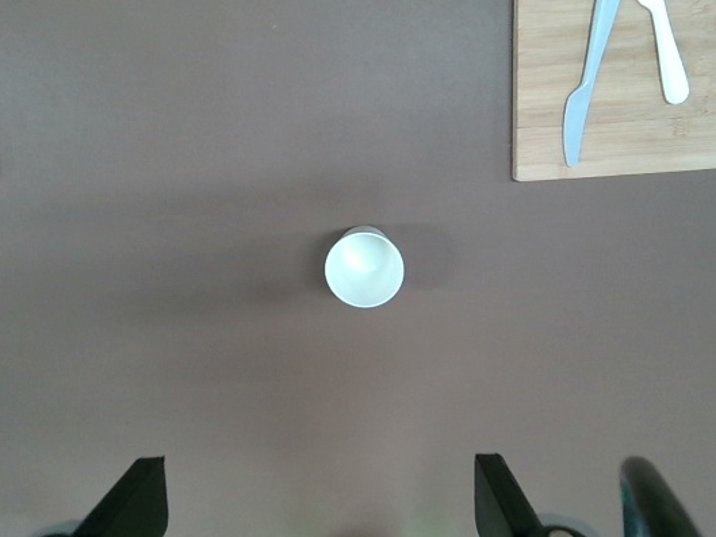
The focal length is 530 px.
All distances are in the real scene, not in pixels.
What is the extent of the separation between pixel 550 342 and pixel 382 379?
0.203 m

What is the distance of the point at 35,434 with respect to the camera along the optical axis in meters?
0.657

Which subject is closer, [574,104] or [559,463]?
[574,104]

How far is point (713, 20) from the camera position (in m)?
0.515

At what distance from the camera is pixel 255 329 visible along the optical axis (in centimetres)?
61.5

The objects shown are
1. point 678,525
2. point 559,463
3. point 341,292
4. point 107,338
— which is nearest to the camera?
point 678,525

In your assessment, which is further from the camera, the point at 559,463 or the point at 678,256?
the point at 559,463

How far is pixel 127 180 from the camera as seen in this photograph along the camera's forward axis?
0.567 m

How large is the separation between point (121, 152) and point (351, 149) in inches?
9.72

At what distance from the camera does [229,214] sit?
57.7 cm

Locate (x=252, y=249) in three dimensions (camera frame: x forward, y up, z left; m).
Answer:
(0.589, 0.021, 0.119)

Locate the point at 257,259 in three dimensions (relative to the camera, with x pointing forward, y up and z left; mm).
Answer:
(592, 11, 113)

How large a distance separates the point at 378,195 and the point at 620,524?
0.548 m

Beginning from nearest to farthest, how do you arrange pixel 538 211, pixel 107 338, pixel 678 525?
1. pixel 678 525
2. pixel 538 211
3. pixel 107 338

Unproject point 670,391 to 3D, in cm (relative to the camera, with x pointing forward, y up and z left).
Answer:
(63.4, -15.0, -38.1)

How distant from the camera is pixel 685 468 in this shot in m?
0.665

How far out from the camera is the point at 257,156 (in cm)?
55.9

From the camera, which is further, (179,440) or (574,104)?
(179,440)

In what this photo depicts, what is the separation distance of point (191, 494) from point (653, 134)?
27.41 inches

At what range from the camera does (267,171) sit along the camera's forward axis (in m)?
0.564

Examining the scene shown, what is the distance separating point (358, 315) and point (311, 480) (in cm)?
23.6

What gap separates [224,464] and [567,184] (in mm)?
535

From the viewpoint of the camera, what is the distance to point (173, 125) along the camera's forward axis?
55.1 centimetres
